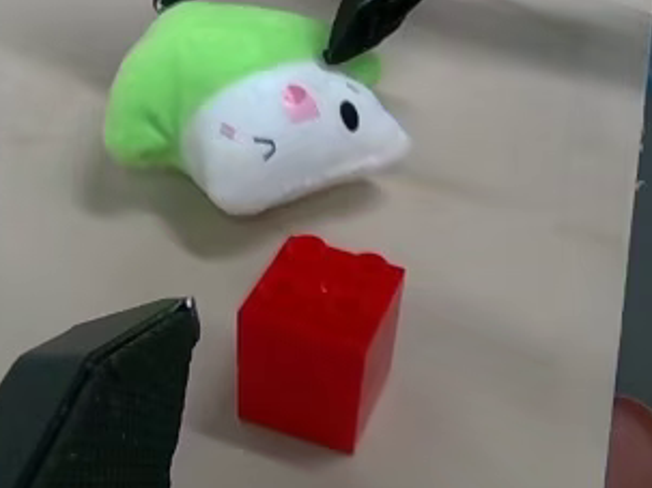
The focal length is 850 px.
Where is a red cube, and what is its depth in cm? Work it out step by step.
Location: (319, 345)
Endpoints: (283, 432), (343, 250)
Span in pixels = sqrt((343 - 283)^2 + (432 - 250)^2) = 192 px
Physical span ≈ 4.7 cm
Distance = focal length * physical span / span in pixels = 850 * 4.7 / 192 = 20.8 cm
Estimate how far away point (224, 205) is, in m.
0.259
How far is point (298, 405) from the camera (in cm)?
20.5
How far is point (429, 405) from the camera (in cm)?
22.6
